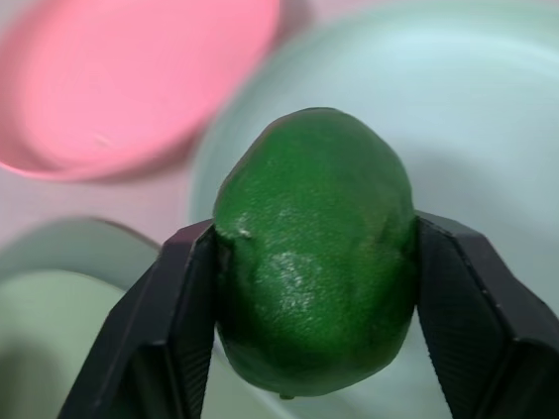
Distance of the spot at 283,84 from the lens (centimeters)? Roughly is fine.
It's roughly 19 centimeters from the lens.
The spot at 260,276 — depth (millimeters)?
It's 79 millimeters away.
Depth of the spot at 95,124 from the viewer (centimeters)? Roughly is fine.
Depth: 23 centimeters.
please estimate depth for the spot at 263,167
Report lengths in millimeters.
Roughly 88 millimeters.
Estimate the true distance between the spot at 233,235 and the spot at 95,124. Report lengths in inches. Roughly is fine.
Somewhere around 7 inches.
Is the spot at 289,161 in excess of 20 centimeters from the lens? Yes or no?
No
